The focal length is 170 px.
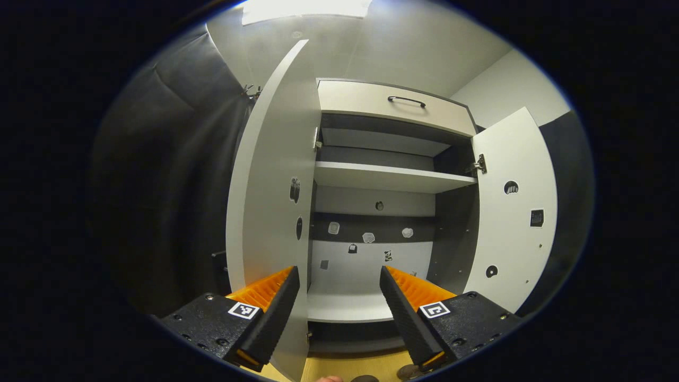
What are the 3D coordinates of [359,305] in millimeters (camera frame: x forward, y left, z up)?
(410, -61, -383)

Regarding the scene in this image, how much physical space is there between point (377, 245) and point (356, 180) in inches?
11.66

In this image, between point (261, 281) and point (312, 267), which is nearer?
point (261, 281)

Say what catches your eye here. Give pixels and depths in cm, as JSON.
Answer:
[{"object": "top drawer", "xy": [395, 106], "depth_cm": 35.6}]

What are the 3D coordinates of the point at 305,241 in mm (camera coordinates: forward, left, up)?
(288, 60, -96)

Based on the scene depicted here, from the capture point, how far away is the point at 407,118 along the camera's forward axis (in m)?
0.351

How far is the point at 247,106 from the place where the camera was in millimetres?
692

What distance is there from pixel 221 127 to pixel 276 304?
2.491 feet

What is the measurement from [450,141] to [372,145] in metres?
0.269

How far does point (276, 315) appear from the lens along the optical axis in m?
0.068

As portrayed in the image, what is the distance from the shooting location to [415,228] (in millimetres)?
587

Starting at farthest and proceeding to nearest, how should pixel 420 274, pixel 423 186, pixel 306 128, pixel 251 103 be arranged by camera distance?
pixel 251 103, pixel 420 274, pixel 423 186, pixel 306 128

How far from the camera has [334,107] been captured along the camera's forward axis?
1.147ft

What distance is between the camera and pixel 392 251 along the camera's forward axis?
0.578 meters

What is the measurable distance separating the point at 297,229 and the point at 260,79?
4.107 feet

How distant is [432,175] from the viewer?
1.174 ft

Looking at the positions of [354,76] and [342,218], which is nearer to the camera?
[342,218]

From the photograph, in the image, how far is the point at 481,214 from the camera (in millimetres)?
327
